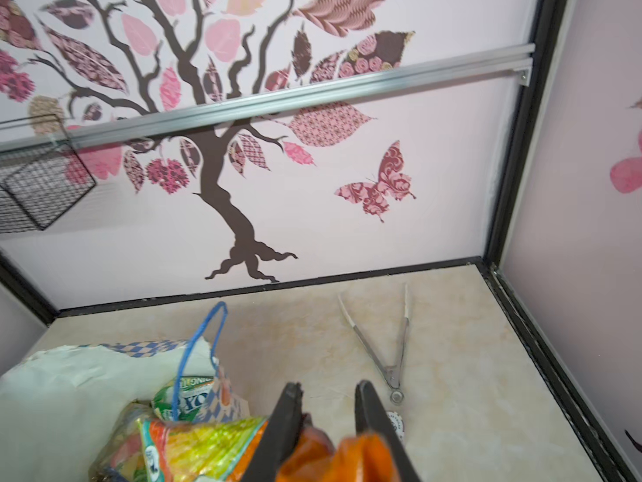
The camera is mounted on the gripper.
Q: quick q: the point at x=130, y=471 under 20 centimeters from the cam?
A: No.
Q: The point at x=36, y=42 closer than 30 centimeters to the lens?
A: No.
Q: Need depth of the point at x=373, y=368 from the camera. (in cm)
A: About 56.0 centimeters.
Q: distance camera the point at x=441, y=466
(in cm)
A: About 43.4 centimeters.
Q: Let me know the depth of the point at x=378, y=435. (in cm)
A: About 7.0 centimeters.
